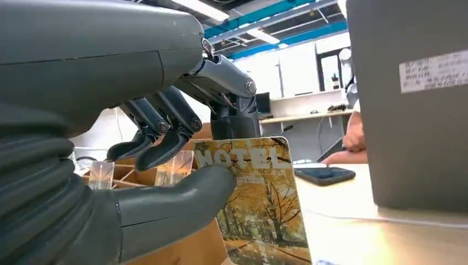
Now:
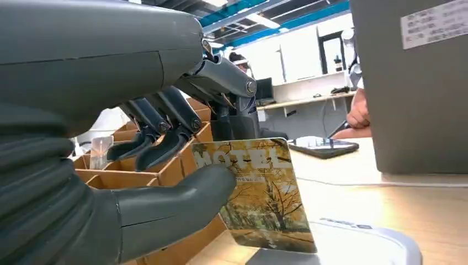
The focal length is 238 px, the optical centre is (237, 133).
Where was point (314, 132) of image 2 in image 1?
[310, 149]
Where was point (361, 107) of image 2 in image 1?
[358, 130]
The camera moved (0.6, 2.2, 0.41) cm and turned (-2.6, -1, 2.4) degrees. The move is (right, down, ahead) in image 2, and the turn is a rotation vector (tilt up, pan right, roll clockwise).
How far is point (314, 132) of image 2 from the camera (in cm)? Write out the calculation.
In image 1: (310, 149)
Lens distortion: small
Corrected for the turn = (310, 149) rotated by (2.6, 1, -2.4) degrees = (315, 135)
Shift in y = 135 − 132 = 3 px, too small to triangulate
Depth by eye ≈ 249.3 cm
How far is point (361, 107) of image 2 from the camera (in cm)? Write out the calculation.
In image 1: (358, 130)
Lens distortion: small
Corrected for the turn = (358, 130) rotated by (2.6, 1, -2.4) degrees = (363, 114)
Shift in y = 114 − 107 = 7 px, too small to triangulate
Depth by eye ≈ 77.2 cm
